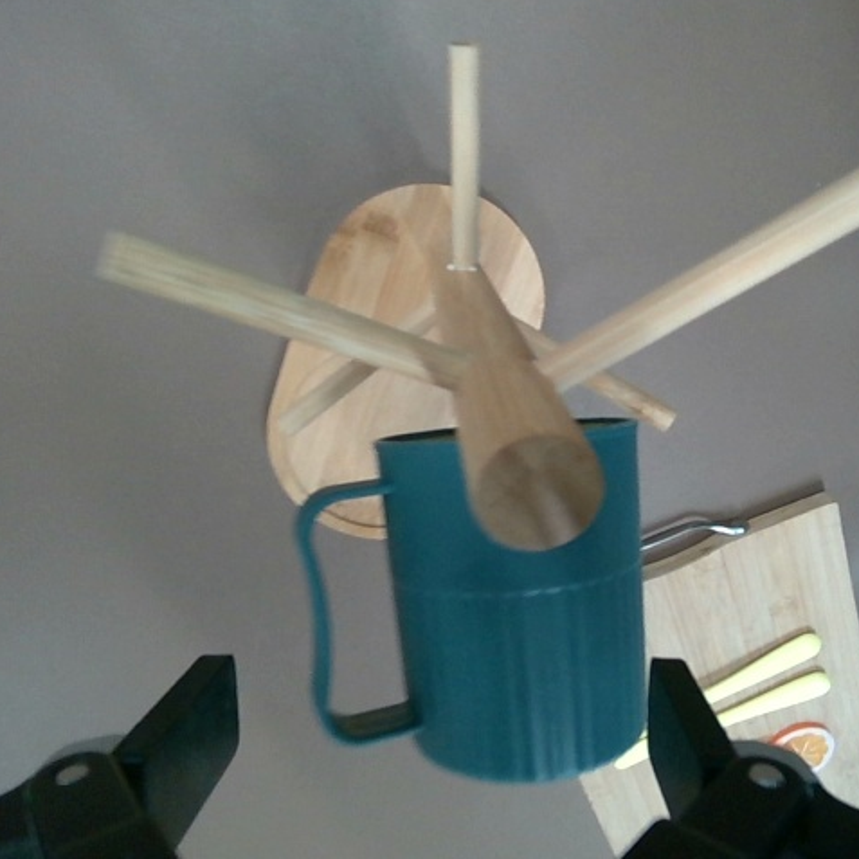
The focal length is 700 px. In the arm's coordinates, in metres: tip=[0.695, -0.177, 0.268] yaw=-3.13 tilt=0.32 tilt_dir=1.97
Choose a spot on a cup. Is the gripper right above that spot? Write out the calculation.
Cup: at (523, 643)
Going straight down, the gripper lands at: (437, 643)
Gap right in the picture ~ 0.021 m
Gap up in the picture ~ 0.005 m
Picture right, in the arm's axes = (cos(yaw), sin(yaw)) = (cos(-3.13), sin(-3.13)) = (-1.000, -0.012)
Picture up, in the arm's axes = (-sin(yaw), cos(yaw)) = (0.012, -1.000)
Move = gap right * picture right + gap up * picture up = 0.021 * (-1.000, -0.012) + 0.005 * (0.012, -1.000) = (-0.021, -0.005) m
Goal = tip + move = (0.695, -0.177) + (-0.021, -0.005) = (0.674, -0.182) m
Distance to move = sqrt((-0.021)**2 + (-0.005)**2) = 0.022 m
Lined up (within 0.02 m)? 0.022 >= 0.02, so no
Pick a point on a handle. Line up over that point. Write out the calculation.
Handle: at (386, 723)
Going straight down, the gripper lands at: (437, 643)
Gap right in the picture ~ -0.015 m
Gap up in the picture ~ -0.030 m
Picture right, in the arm's axes = (cos(yaw), sin(yaw)) = (cos(-3.13), sin(-3.13)) = (-1.000, -0.012)
Picture up, in the arm's axes = (-sin(yaw), cos(yaw)) = (0.012, -1.000)
Move = gap right * picture right + gap up * picture up = -0.015 * (-1.000, -0.012) + (-0.030) * (0.012, -1.000) = (0.015, 0.030) m
Goal = tip + move = (0.695, -0.177) + (0.015, 0.030) = (0.710, -0.147) m
Distance to move = sqrt(0.015**2 + 0.030**2) = 0.034 m
Lined up to begin with (within 0.02 m)? 0.034 >= 0.02, so no
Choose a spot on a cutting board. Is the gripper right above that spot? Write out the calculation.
Cutting board: at (726, 598)
Going straight down, the gripper lands at: (437, 643)
Gap right in the picture ~ 0.209 m
Gap up in the picture ~ -0.170 m (measured parallel to the ground, though from here the point appears above the landing spot)
Picture right, in the arm's axes = (cos(yaw), sin(yaw)) = (cos(-3.13), sin(-3.13)) = (-1.000, -0.012)
Picture up, in the arm's axes = (-sin(yaw), cos(yaw)) = (0.012, -1.000)
Move = gap right * picture right + gap up * picture up = 0.209 * (-1.000, -0.012) + (-0.170) * (0.012, -1.000) = (-0.211, 0.167) m
Goal = tip + move = (0.695, -0.177) + (-0.211, 0.167) = (0.484, -0.010) m
Distance to move = sqrt((-0.211)**2 + 0.167**2) = 0.269 m
Lined up (within 0.02 m)? 0.269 >= 0.02, so no
